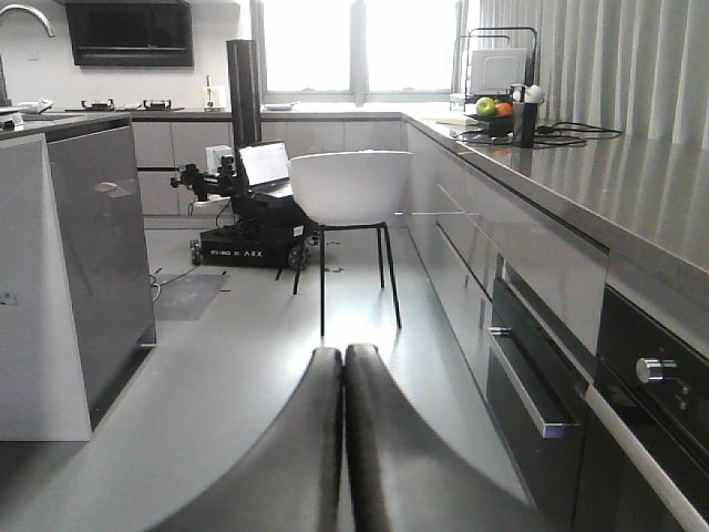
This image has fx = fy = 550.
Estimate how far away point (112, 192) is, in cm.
184.6
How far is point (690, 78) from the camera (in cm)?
136.7
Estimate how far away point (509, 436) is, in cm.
144.2
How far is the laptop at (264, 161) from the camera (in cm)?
316.8
